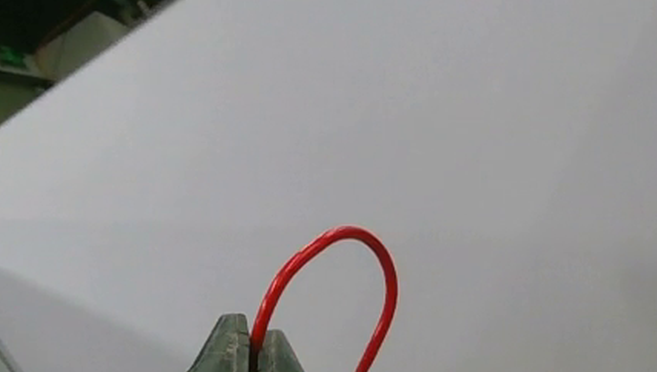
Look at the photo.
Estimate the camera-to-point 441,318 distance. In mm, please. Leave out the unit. 713
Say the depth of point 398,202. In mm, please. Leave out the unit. 702
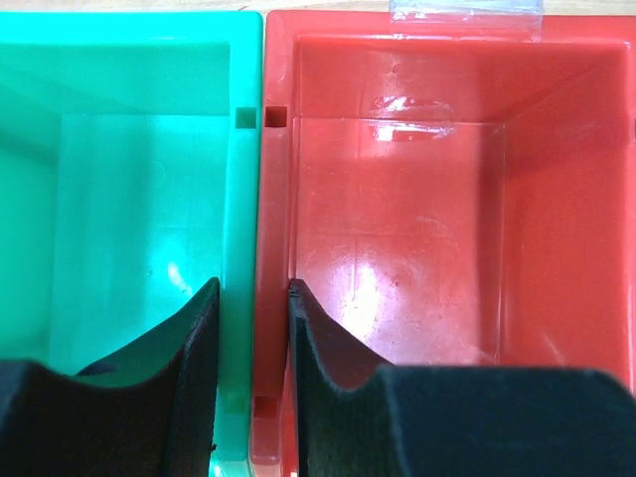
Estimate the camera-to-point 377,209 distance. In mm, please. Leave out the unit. 209
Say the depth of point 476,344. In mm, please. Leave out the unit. 209
